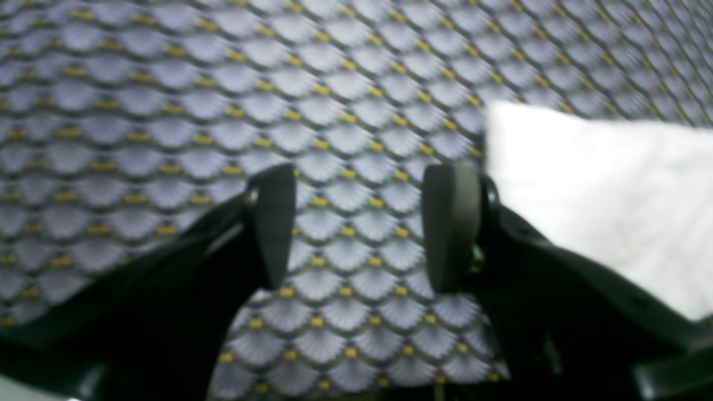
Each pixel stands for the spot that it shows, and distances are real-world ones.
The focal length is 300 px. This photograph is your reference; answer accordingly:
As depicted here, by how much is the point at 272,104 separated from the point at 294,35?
5.4cm

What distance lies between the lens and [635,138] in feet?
0.660

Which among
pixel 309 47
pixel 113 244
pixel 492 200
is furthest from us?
pixel 309 47

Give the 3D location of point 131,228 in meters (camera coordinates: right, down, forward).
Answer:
(-0.147, 0.015, 0.190)

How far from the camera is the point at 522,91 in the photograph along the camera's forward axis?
0.235 m

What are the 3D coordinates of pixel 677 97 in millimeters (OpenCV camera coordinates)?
(266, -90, 250)

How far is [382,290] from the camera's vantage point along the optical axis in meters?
0.208

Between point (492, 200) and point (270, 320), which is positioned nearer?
point (492, 200)

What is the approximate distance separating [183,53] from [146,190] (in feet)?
0.315

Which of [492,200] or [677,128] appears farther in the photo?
[677,128]

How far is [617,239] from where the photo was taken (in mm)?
199

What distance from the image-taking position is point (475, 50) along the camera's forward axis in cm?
23.3

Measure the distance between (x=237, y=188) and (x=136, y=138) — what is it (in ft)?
0.235

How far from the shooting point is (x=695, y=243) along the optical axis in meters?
0.197

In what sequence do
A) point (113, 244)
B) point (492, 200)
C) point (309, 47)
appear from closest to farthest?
point (492, 200) < point (113, 244) < point (309, 47)

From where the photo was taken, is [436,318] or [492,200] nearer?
[492,200]

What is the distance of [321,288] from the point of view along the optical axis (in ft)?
0.665

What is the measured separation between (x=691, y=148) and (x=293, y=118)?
0.272 m

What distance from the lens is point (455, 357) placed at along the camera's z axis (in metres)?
0.209

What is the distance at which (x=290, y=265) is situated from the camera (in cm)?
20.1

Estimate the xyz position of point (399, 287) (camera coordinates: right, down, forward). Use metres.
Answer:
(0.026, 0.058, 0.210)

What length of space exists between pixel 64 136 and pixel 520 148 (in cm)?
29.6

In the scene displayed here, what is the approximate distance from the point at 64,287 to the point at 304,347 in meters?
0.151
